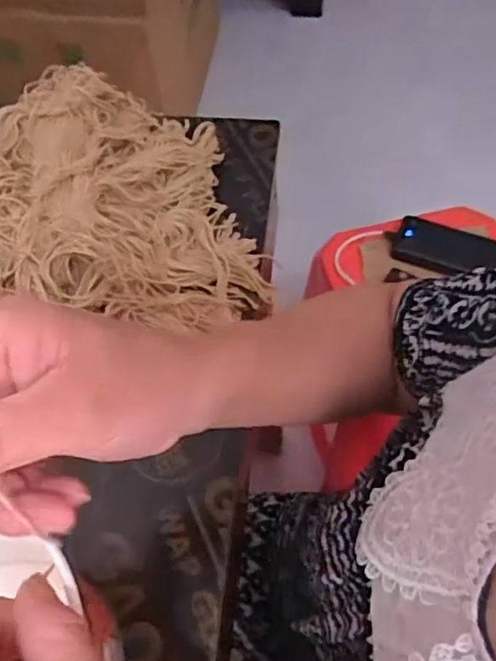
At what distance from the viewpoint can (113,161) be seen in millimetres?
487

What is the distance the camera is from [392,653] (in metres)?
0.249

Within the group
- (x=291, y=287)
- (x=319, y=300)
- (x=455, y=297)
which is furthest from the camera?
(x=291, y=287)

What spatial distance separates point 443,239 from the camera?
866mm

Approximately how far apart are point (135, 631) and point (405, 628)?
17.8 centimetres

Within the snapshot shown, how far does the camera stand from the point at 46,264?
1.327 feet

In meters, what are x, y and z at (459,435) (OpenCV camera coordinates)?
(0.102, 0.051, 0.279)

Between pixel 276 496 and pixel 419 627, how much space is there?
37.6cm

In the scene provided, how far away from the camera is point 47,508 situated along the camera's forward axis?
0.222 meters

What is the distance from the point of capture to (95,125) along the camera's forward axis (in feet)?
1.592

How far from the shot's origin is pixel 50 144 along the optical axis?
45.6 centimetres

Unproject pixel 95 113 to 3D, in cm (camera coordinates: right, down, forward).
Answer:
(-12.2, -17.4, 48.8)

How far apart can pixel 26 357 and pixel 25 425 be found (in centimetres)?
2.5

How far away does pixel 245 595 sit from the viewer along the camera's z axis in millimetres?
557

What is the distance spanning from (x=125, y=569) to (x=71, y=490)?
0.158 meters

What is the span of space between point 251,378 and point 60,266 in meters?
0.192

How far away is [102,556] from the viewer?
1.229ft

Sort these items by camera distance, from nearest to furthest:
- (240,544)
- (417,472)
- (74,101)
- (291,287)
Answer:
(417,472) → (74,101) → (240,544) → (291,287)

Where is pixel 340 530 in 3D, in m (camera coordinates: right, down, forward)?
(0.050, 0.108, 0.310)

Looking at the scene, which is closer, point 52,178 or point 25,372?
point 25,372

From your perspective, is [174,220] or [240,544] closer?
[174,220]

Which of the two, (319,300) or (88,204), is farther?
(88,204)

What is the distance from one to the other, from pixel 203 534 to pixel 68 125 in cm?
32.2
